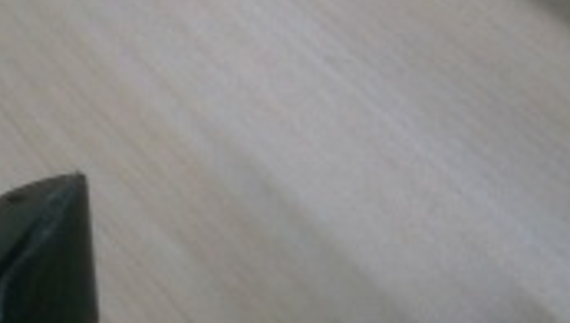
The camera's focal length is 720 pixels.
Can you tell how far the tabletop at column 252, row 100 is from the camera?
152 mm
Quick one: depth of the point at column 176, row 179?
147 mm
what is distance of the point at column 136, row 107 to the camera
154 mm
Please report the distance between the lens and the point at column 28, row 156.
153 mm
